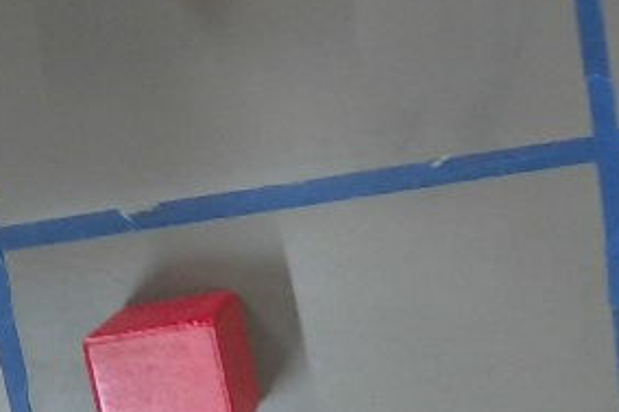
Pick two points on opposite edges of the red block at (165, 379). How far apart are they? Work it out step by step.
True size ~ 6.2 cm
Edges: (95, 391), (254, 365)
Size in pixels = sqrt((254 - 95)**2 + (391 - 365)**2) = 161 px
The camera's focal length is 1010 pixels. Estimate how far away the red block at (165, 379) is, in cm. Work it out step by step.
Distance from the camera = focal length * true size / size in pixels = 1010 * 6.2 / 161 = 38.9 cm
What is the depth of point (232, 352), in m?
0.38
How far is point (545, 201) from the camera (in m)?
0.39
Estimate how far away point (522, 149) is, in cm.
38.7
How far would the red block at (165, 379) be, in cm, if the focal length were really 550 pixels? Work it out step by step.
Distance from the camera = focal length * true size / size in pixels = 550 * 6.2 / 161 = 21.2 cm
